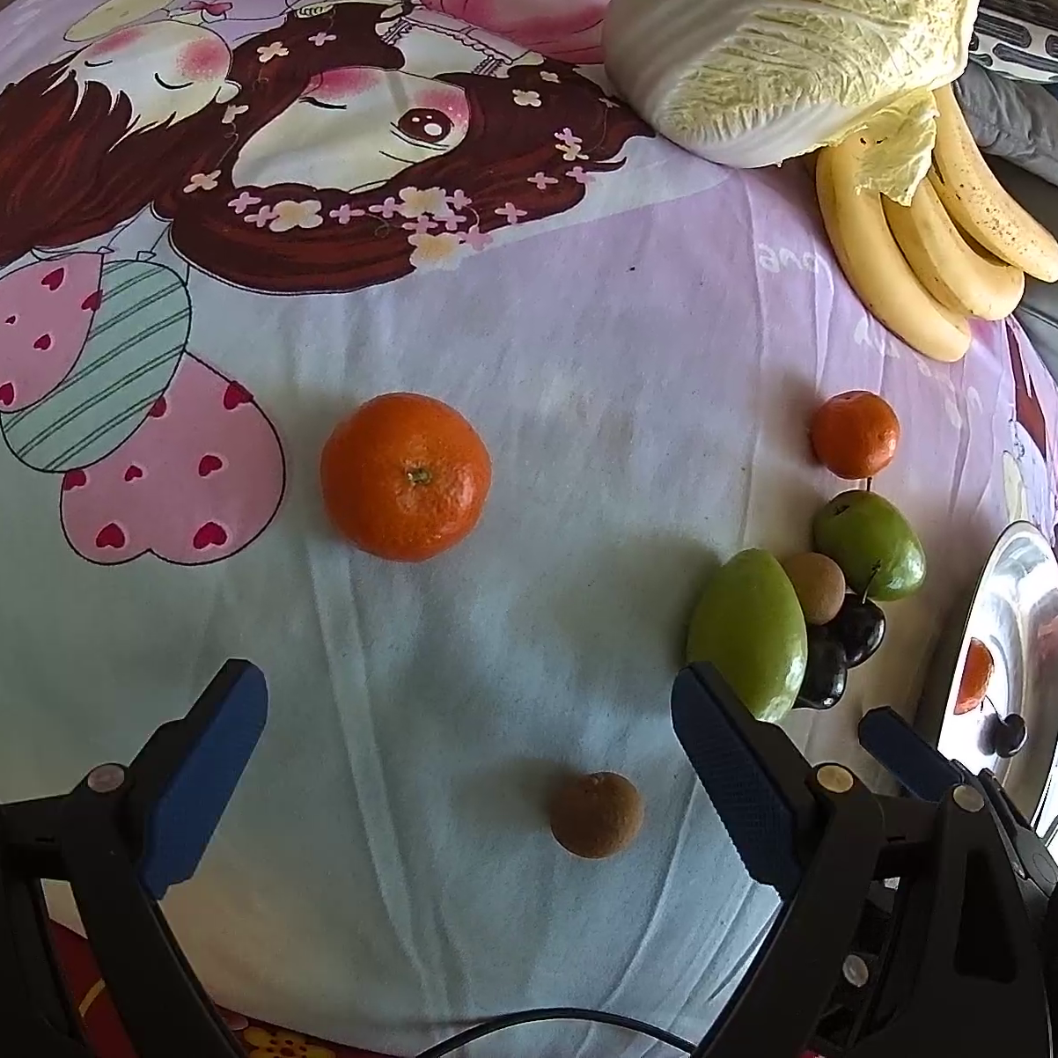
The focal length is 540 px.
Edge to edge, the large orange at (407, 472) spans 38 millimeters.
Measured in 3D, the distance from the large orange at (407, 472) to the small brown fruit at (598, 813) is 98 millimeters.
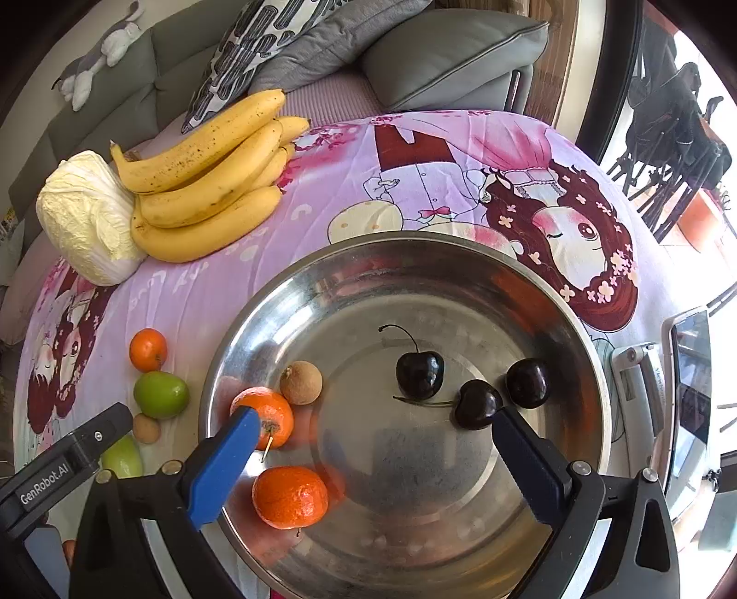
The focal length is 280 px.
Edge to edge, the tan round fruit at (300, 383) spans 24 millimeters.
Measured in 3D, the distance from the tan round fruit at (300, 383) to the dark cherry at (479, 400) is 97 millimeters.
